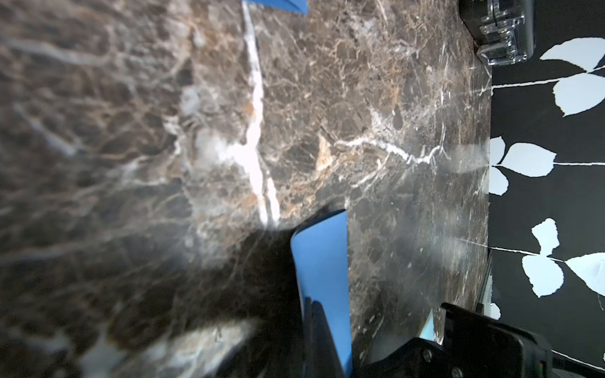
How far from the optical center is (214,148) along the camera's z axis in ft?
0.23

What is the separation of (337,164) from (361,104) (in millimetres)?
37

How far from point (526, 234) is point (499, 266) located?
11.1 centimetres

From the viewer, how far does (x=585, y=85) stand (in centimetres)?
46.9

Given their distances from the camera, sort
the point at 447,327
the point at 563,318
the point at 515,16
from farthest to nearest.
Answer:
the point at 563,318 > the point at 515,16 > the point at 447,327

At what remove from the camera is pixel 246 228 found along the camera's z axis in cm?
8.1

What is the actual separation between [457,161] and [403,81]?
7.52 inches

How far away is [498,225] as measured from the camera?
0.64 metres

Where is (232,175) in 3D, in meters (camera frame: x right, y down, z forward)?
(-0.022, -0.004, 0.076)

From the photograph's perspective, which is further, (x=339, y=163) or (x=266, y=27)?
(x=339, y=163)

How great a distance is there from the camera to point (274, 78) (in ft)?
0.28

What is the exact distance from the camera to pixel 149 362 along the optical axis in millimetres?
64

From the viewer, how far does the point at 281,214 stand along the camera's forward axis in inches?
3.62

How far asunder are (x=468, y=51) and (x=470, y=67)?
0.02 m

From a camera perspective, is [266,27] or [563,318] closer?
[266,27]

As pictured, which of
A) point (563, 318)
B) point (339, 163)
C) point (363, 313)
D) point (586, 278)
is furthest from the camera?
point (563, 318)

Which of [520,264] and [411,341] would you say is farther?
[520,264]

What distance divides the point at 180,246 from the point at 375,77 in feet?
0.42

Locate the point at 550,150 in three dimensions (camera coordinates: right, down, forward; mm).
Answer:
(559, -83, 530)

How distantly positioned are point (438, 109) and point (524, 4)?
14.5 centimetres

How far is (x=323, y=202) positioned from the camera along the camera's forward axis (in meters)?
0.11

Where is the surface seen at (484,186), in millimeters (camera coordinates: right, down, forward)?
(387, -7, 506)

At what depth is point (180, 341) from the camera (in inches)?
2.71
